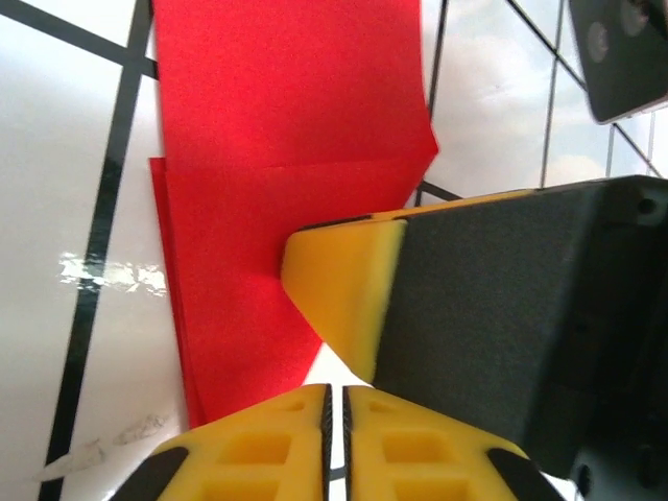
Work out how far the surface at (548,200) is from the camera's viewpoint. Answer in centimetres. Answer in JSON. -> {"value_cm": 7.4}
Work out how far the surface at (17,185) is from the camera's viewpoint. Answer in centimetres. Answer in JSON. -> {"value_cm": 7.6}
Work out how far the surface at (516,198) is from the camera's viewpoint. Answer in centimetres. Answer in JSON. -> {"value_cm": 7.5}
